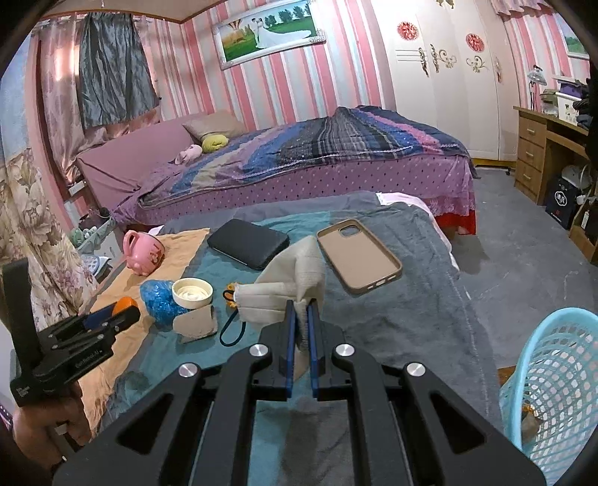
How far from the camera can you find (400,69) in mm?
1475

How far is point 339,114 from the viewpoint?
6.791ft

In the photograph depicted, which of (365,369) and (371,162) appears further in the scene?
(371,162)

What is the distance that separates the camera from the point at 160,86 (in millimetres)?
1749

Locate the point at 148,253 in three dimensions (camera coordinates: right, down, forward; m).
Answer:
(-0.301, 0.015, 0.389)

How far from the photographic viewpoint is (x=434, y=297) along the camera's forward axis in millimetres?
216

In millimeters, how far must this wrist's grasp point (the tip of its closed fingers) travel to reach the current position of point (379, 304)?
139

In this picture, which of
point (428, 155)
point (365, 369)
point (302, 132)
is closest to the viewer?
point (365, 369)

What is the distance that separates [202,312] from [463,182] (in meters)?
0.95

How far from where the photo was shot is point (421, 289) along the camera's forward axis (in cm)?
23.0

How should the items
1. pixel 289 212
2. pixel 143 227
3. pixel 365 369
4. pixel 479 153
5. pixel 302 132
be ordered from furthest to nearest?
pixel 479 153 > pixel 302 132 > pixel 143 227 > pixel 289 212 > pixel 365 369

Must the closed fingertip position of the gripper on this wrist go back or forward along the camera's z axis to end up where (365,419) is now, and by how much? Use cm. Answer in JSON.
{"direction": "back", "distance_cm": 8.4}

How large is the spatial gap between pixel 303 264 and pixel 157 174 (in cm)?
160.7

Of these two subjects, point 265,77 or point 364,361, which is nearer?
point 364,361

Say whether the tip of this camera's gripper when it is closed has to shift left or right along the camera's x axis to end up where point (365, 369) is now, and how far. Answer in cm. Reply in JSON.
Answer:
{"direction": "right", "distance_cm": 2.1}

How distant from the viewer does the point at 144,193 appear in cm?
113.8

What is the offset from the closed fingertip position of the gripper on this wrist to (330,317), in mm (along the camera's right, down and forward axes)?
(32, 42, 113)

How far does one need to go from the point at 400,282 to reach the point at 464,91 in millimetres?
2402

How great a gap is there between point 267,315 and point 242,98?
3.04m

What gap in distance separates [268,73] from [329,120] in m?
1.23

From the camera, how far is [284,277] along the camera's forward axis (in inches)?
5.51

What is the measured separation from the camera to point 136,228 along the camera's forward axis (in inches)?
48.85

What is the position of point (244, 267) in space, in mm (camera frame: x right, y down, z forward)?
(-88, 35, 357)

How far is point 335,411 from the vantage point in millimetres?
149

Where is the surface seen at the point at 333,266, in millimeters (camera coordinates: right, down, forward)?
(45, 28, 305)

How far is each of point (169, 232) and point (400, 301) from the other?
1.731ft

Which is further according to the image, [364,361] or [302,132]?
[302,132]
